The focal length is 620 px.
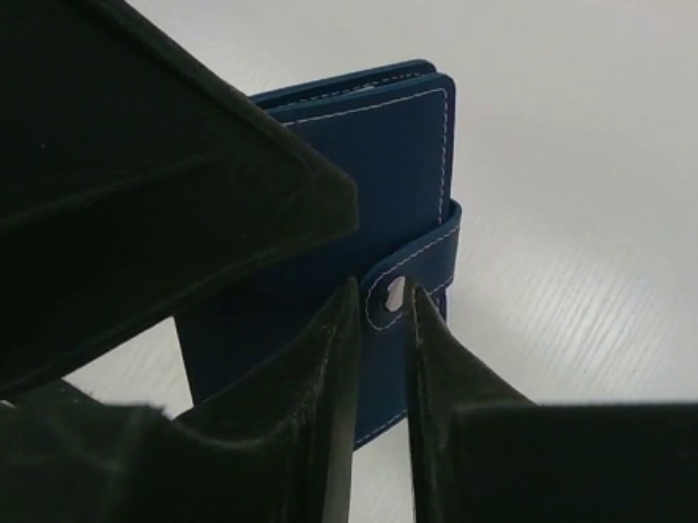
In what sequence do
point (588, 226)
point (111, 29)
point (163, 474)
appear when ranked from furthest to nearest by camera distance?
point (588, 226) → point (111, 29) → point (163, 474)

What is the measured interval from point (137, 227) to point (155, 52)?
3.0 cm

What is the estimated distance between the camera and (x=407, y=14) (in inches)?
15.35

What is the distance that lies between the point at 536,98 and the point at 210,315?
0.31m

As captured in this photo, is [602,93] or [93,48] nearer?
[93,48]

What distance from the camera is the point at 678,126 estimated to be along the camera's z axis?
1.245ft

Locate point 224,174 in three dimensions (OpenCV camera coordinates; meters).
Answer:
(-0.023, -0.016, 0.115)

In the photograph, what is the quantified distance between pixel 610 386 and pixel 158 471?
38.1 centimetres

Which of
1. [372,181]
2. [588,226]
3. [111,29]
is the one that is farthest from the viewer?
[588,226]

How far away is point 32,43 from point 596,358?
0.36 metres

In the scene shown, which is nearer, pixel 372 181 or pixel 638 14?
pixel 372 181

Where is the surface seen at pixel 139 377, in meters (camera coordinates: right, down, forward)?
(-0.124, 0.069, 0.387)

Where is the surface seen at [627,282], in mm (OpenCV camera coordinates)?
(176, 14, 377)

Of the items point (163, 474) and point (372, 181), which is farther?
point (372, 181)

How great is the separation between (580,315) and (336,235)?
0.937 ft

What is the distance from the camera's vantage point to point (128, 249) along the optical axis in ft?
0.36

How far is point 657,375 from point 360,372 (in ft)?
0.94

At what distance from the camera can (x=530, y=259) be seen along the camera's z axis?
38.0 cm

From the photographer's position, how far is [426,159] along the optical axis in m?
0.15

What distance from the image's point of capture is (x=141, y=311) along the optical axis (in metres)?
0.11

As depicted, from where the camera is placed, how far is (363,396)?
0.17 metres

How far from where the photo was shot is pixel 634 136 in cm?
38.0

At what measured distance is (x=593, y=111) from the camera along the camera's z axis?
15.05 inches
